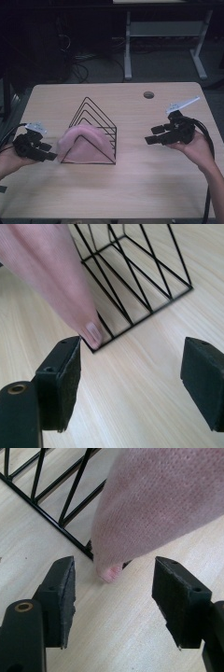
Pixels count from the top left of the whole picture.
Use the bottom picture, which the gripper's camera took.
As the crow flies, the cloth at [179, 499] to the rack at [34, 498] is one hundred thirty-eight millimetres.
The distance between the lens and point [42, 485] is one hundred eighty-three millimetres.
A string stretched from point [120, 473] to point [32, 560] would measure one hundred fourteen millimetres.
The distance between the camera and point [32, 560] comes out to one hundred sixty-seven millimetres.
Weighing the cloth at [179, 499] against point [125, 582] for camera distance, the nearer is the cloth at [179, 499].
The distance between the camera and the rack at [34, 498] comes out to one hundred seventy-two millimetres.
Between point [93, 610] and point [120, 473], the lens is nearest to point [120, 473].
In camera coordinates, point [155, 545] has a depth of ninety-eight millimetres.
